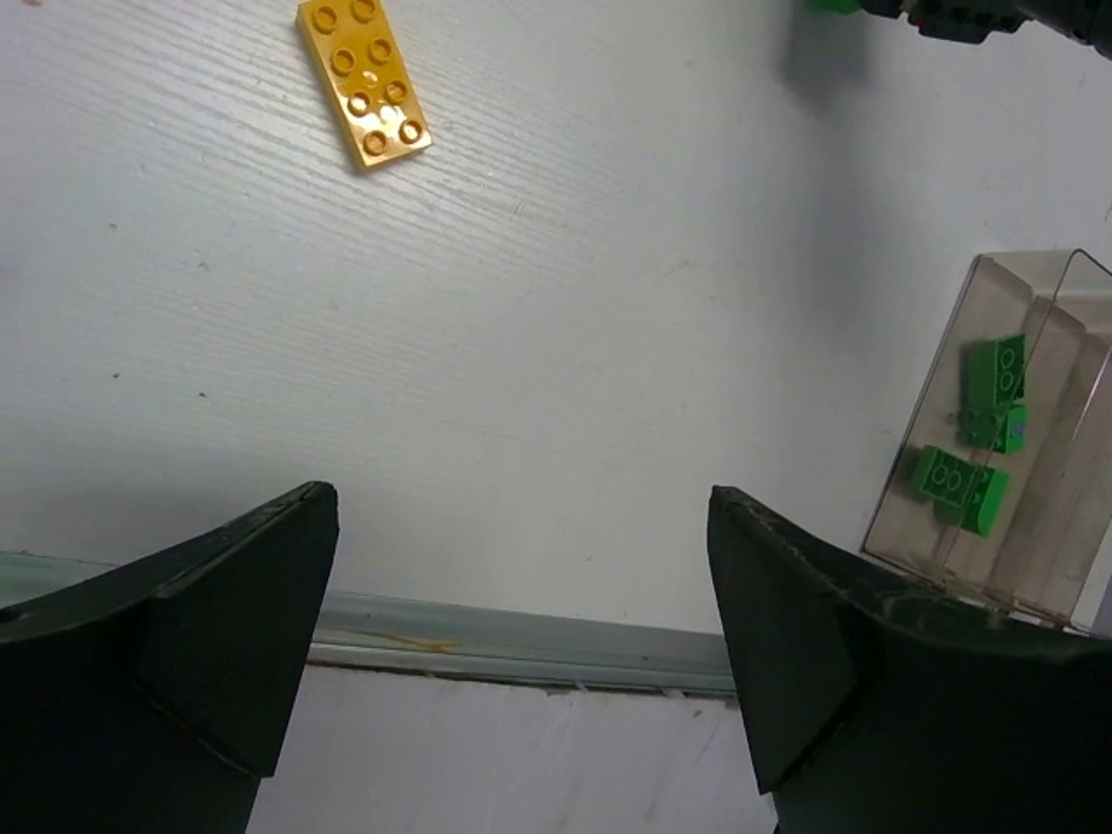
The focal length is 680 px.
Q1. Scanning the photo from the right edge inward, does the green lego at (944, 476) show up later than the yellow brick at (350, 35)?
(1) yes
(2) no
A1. 2

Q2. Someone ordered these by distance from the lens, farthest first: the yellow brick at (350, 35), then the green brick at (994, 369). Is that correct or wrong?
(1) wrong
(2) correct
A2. 1

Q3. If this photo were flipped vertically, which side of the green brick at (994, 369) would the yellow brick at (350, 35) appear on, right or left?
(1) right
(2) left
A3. 2

